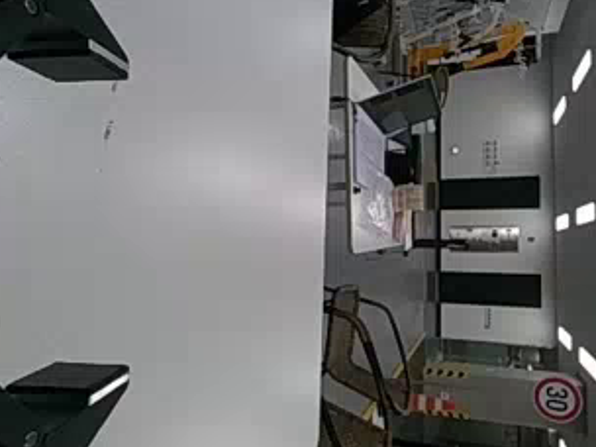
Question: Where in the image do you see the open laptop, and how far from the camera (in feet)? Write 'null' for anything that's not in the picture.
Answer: 408,104, 4.4 ft

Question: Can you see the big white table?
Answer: yes

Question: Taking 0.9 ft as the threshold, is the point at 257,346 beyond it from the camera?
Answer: yes

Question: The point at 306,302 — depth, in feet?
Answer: 2.1 ft

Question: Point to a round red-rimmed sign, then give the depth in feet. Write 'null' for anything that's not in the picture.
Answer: 557,398, 13.3 ft

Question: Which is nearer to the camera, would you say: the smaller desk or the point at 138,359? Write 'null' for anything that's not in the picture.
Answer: the point at 138,359

